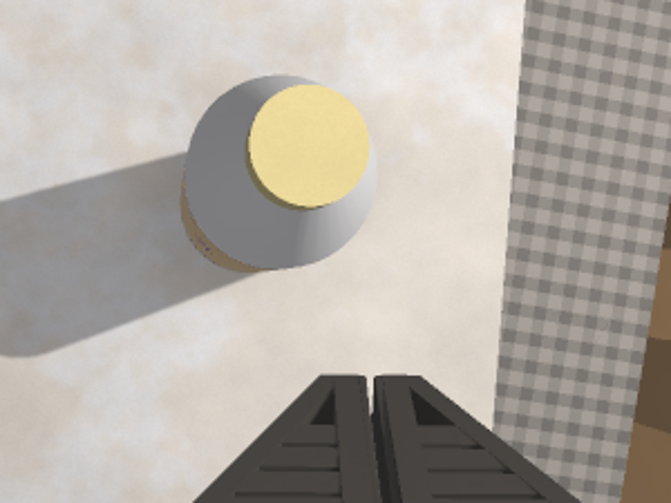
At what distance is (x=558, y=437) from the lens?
15.68 inches

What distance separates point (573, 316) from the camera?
1.318 feet

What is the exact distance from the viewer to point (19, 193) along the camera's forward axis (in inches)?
14.00

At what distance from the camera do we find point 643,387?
38.68 inches

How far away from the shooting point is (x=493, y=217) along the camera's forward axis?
39.6cm

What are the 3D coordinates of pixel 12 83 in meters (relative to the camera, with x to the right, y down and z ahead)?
(-0.136, -0.070, 0.357)

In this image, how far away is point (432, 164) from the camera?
15.40 inches

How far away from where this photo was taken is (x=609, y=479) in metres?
0.402

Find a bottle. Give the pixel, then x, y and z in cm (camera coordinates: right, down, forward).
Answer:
(287, 164), at (-1.2, -2.1, 21.2)

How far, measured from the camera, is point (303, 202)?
0.212m
